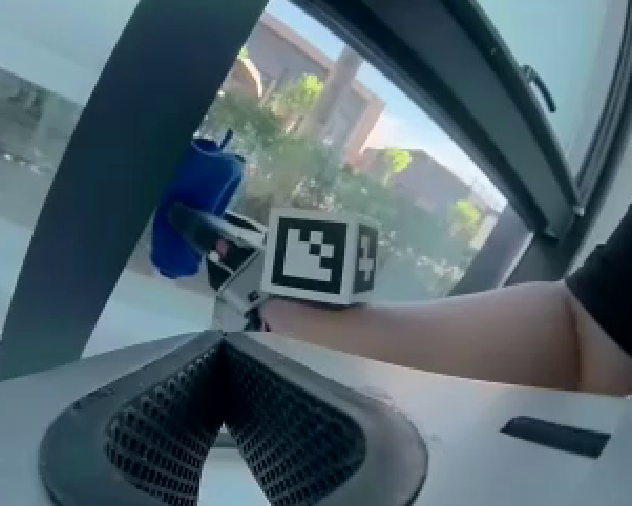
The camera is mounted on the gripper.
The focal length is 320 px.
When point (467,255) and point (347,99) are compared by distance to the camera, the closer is point (347,99).
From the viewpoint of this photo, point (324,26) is 32.0 centimetres away.
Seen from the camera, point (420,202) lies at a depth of 59.1 centimetres.
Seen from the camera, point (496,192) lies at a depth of 69.3 centimetres.
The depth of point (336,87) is 38.1 centimetres.
